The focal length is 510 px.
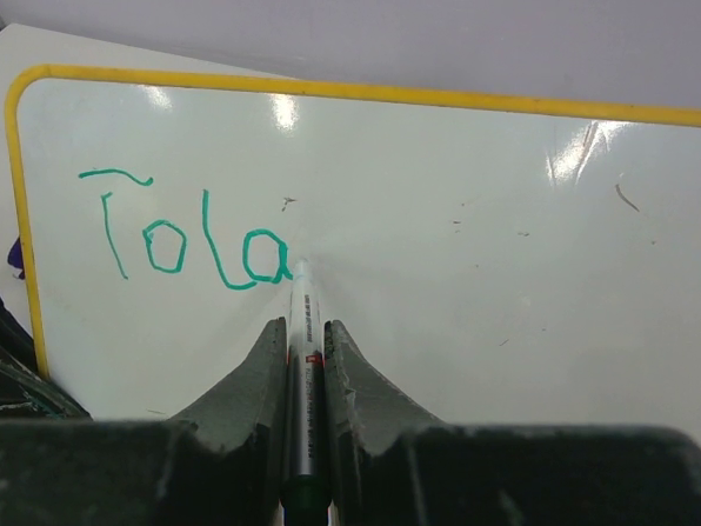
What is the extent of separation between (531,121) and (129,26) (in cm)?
62.6

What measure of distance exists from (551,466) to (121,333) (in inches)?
10.04

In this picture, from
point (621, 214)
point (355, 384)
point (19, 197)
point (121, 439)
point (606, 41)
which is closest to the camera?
point (121, 439)

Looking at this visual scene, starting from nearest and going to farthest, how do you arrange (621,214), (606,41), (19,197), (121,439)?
(121,439), (621,214), (19,197), (606,41)

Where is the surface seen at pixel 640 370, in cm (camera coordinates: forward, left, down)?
(22.5, -12.3, 4.6)

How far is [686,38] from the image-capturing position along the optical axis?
48.1 centimetres

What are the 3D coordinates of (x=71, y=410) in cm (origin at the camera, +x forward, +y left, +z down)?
(26.7, 15.4, 8.1)

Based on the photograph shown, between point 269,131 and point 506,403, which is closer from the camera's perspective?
point 269,131

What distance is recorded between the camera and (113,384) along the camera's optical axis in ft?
0.857

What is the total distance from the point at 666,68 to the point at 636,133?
1.260 ft

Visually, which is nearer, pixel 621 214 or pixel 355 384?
pixel 355 384

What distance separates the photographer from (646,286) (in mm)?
216

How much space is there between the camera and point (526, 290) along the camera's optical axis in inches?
8.73

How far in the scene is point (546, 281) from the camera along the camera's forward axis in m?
0.220

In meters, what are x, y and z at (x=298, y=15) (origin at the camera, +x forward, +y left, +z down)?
(0.571, 0.060, -0.277)

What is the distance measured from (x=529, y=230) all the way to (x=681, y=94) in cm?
42.1

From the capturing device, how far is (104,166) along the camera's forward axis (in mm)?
226

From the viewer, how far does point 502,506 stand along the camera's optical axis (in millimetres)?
31

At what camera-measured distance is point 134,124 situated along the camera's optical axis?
21.9 cm

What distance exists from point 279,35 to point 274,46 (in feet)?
0.055

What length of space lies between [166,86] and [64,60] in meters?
0.552

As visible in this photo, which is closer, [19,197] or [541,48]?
[19,197]

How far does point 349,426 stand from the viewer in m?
0.075
